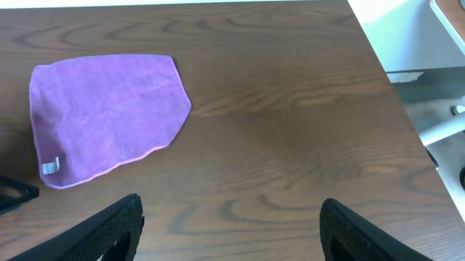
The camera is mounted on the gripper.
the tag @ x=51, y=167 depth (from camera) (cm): 42.5
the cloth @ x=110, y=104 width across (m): 0.308
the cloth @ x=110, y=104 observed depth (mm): 493
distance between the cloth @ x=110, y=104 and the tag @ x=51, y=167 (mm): 160
